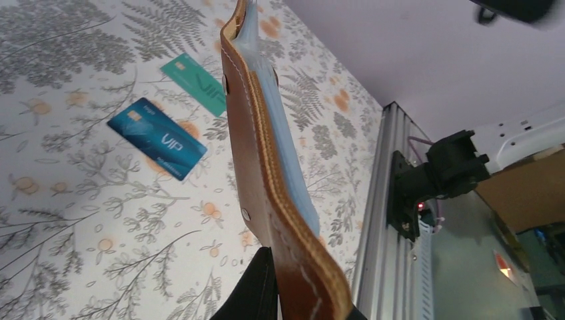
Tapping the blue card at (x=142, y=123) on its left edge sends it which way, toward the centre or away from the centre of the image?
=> Toward the centre
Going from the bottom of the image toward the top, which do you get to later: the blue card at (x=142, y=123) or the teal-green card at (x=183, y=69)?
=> The teal-green card
